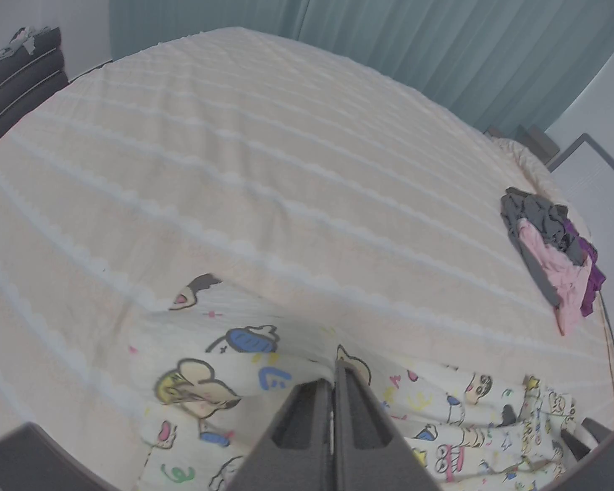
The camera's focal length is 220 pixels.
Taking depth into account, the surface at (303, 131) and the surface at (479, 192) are 425 millimetres apart.
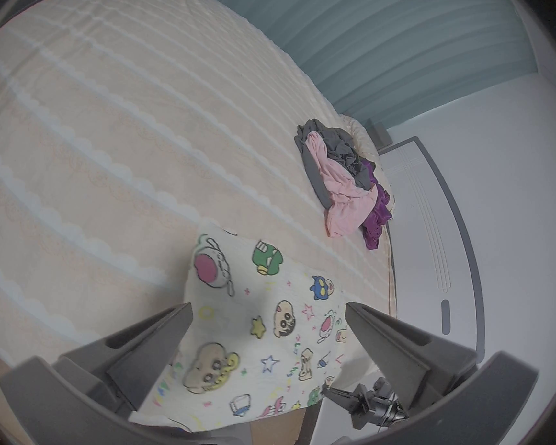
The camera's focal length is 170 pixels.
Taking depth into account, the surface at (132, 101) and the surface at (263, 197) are 235 millimetres apart.
